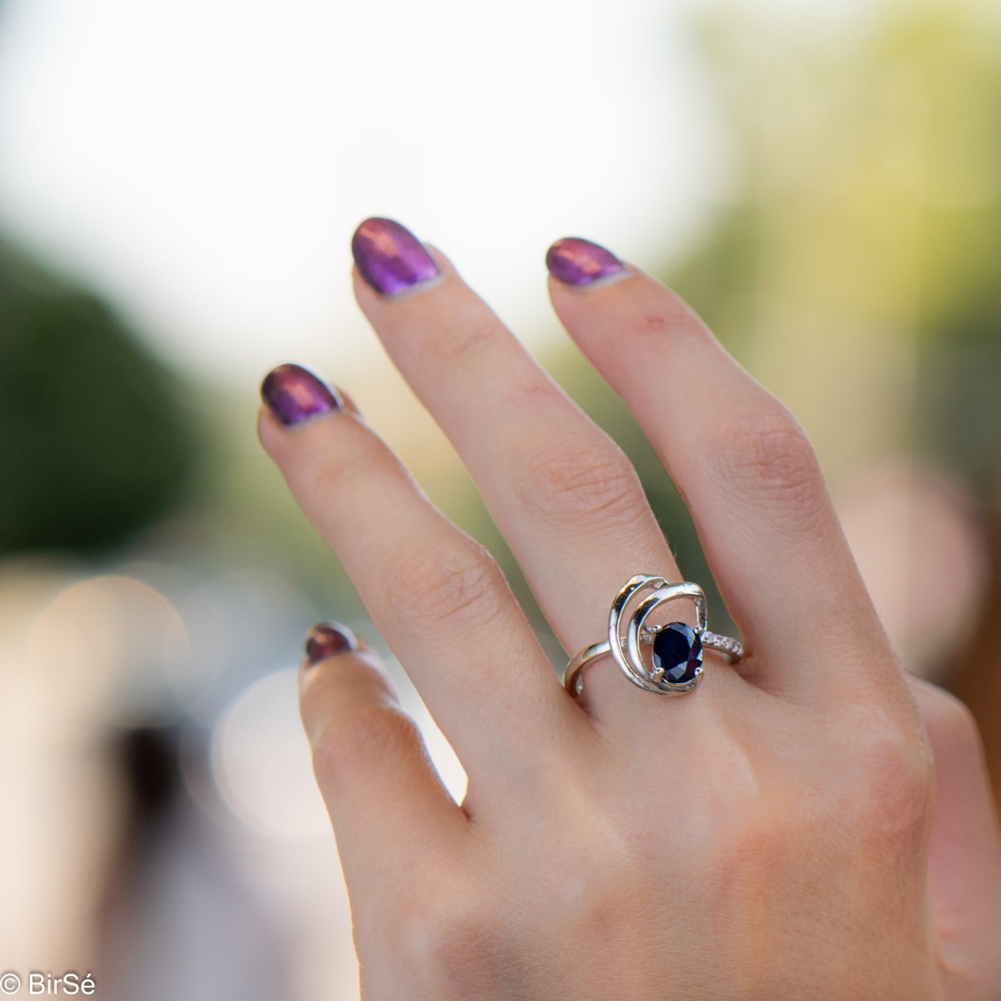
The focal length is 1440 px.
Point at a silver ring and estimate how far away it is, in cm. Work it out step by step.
Position in the image: (661, 640)
Opposite edges: (567, 664), (737, 640)
Span in pixels = sqrt((737 - 567)^2 + (664 - 640)^2) = 172 px
True span: about 2.1 cm
Distance = focal length * true span / span in pixels = 1440 * 2.1 / 172 = 17.6 cm
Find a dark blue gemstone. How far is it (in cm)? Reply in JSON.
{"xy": [676, 652], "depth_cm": 17.6}
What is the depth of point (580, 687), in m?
0.184
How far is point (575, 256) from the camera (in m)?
0.209
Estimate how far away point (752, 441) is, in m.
0.189
